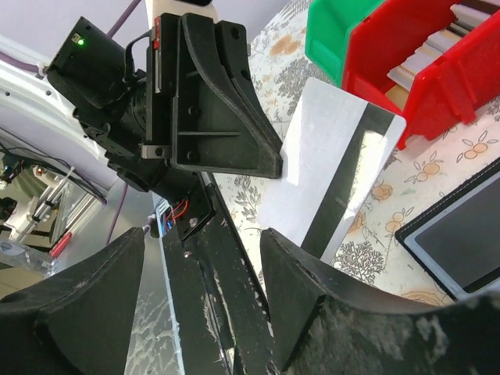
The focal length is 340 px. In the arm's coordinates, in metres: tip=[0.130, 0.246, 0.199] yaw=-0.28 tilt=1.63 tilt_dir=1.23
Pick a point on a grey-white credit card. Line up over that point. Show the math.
Grey-white credit card: at (344, 133)
Going straight down, the gripper lands at: (395, 346)
Error right in the picture ≈ 0.067 m (as if seen from straight overhead; perspective puts the point's pixel left of the landing spot)
Error up in the picture ≈ 0.027 m
Picture right, in the arm's axes = (cos(yaw), sin(yaw)) = (cos(-0.28), sin(-0.28)) = (0.961, -0.276)
Picture up, in the arm's axes = (-sin(yaw), cos(yaw)) = (0.276, 0.961)
Move = error right * picture right + error up * picture up = 0.067 * (0.961, -0.276) + 0.027 * (0.276, 0.961) = (0.072, 0.007) m
Target = tip + move = (0.130, 0.246) + (0.072, 0.007) = (0.202, 0.253) m
Distance to move = sqrt(0.072^2 + 0.007^2) = 0.072 m
Lined up before moving (within 0.02 m)? 0.072 >= 0.02, so no
